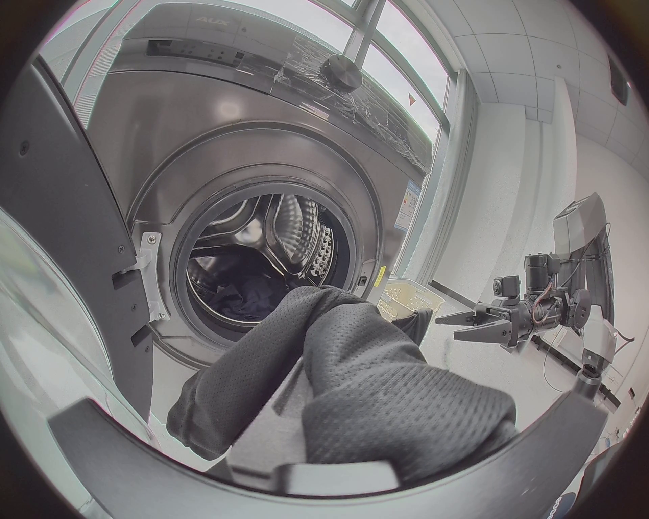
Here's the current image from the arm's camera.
Q: Which sits in front relative to the camera, the spot at (x=398, y=179) or the drum @ (x=260, y=264)?
A: The spot at (x=398, y=179)
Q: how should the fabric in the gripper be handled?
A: keep a firm grip on it and lift it clear of the door so it doesn't snag.
Q: how far away is the spot at (x=280, y=292) from the camera in this shot
Measure in inches.
A: 19.4 inches
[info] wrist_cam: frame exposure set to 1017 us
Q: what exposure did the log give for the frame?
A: 1017 us
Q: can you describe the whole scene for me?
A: a gripper is holding a dark grey textured piece of fabric in front of an open front-loading washing machine, which already has some dark cloth inside. another robot arm with a black gripper is on the right. the room is bright, with white walls, a tiled ceiling and big windows behind the machine.
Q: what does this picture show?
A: a wide-angle view from a gripper holding dark grey fabric in front of an open washing machine, with another robot arm off to the right.
